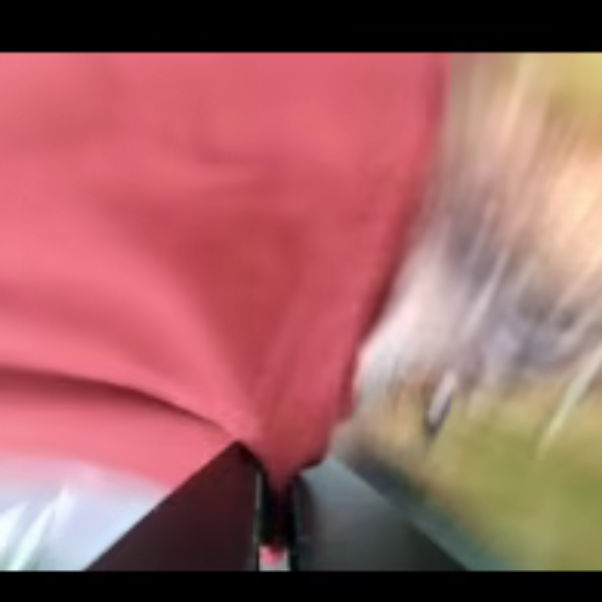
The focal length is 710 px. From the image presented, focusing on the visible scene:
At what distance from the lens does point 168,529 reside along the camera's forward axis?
0.346 ft

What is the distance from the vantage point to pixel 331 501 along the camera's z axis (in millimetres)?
120

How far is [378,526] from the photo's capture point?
0.111m

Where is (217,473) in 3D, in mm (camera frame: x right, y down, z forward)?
(-16, 33, 131)

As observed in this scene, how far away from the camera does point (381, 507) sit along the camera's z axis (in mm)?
117

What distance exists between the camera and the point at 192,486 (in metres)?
0.124

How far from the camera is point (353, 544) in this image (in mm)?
104

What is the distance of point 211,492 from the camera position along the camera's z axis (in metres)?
0.122

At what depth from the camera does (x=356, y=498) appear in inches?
4.83

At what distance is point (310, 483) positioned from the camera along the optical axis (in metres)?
0.130
